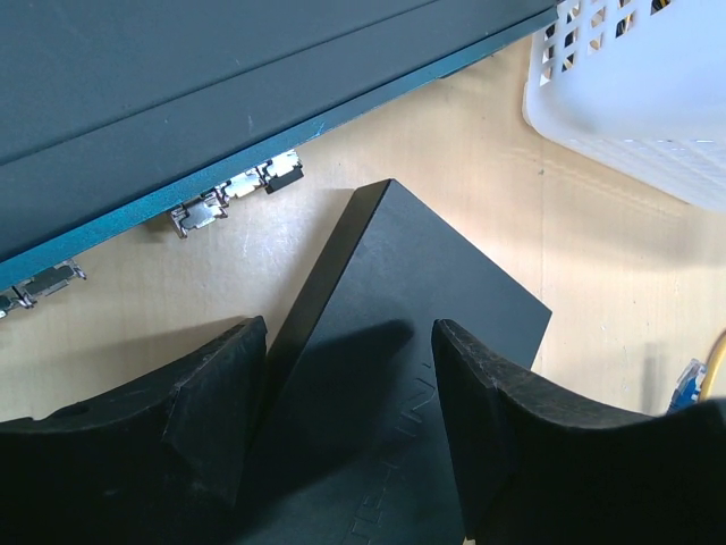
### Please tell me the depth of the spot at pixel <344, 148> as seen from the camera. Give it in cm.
16.6 cm.

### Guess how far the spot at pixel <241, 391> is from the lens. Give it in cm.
12.4 cm.

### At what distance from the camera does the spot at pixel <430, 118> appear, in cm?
18.6 cm.

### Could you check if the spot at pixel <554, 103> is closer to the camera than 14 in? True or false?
True.

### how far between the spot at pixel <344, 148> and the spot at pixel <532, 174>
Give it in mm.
105 mm.

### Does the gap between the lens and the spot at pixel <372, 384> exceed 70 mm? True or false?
True.

